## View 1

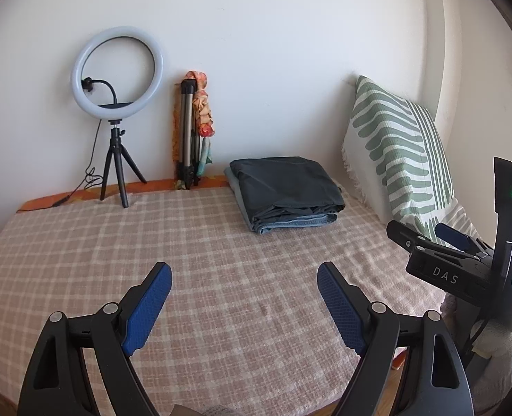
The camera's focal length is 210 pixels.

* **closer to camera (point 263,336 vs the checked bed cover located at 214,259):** Point 263,336
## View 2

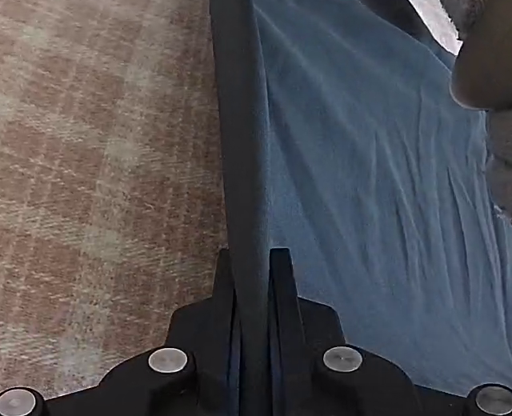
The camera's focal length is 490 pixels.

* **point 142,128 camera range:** 184mm
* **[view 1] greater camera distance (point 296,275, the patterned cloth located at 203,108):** The patterned cloth located at 203,108
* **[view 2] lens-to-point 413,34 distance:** 284mm
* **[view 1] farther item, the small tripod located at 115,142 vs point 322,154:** Point 322,154
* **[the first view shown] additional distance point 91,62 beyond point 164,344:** 89mm
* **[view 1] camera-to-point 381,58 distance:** 590mm
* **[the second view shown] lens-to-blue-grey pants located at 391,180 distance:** 225mm
